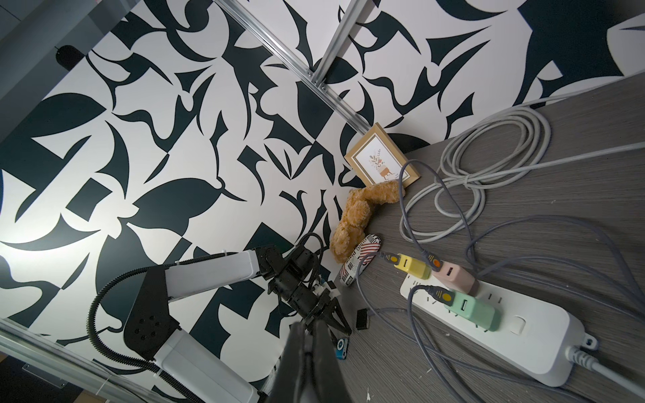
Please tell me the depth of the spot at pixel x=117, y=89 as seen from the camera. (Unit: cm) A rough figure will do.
~63 cm
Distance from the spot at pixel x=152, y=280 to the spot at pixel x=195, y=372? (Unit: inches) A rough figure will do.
~6 in
